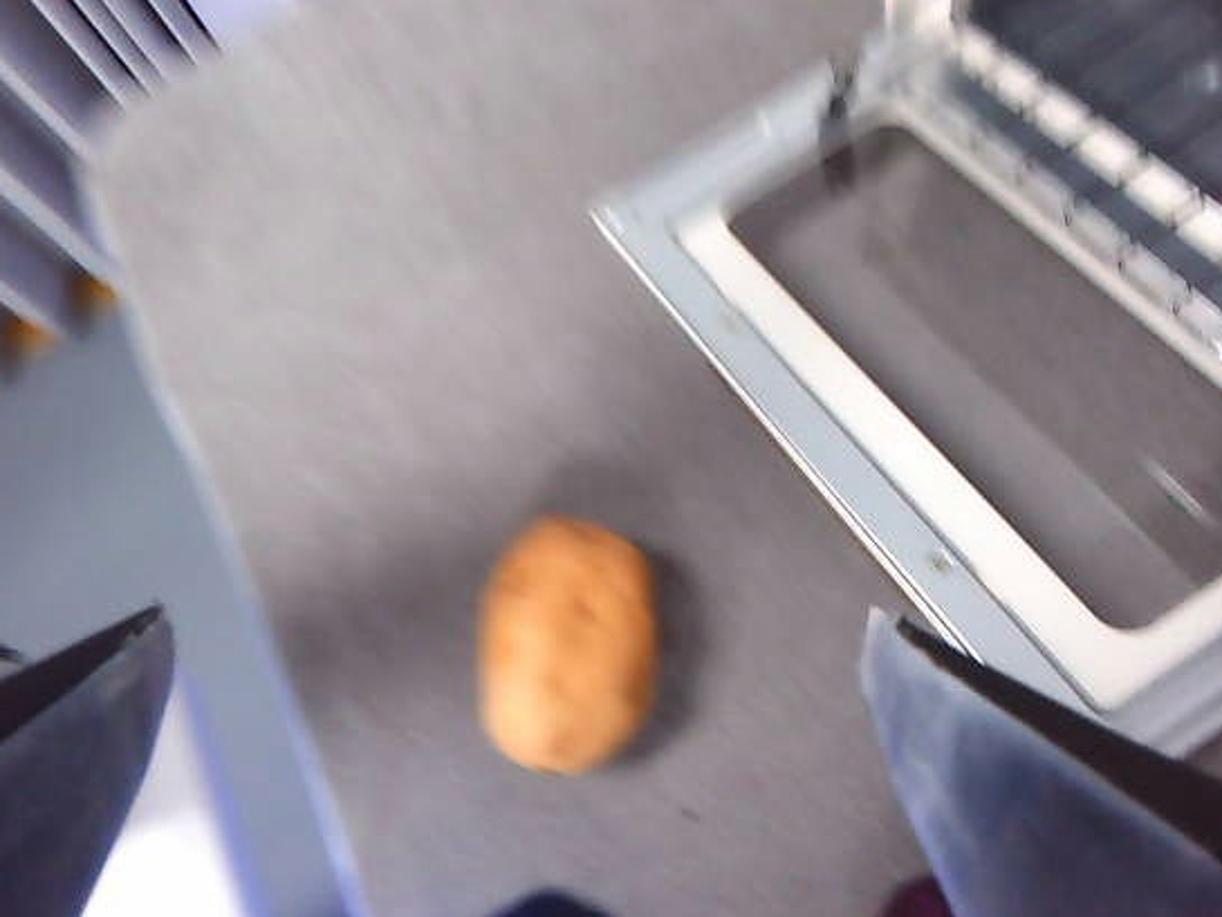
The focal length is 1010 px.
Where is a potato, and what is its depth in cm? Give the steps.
Location: (568, 644)
Endpoints: (570, 516), (570, 774)
Size in the image = 774 − 516 = 258 px
True size ≈ 9.2 cm
Distance from the camera = focal length × true size / size in the image = 1010 × 9.2 / 258 = 36.0 cm
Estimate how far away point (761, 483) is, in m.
0.411
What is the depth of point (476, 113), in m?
0.540
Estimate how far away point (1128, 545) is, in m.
0.362
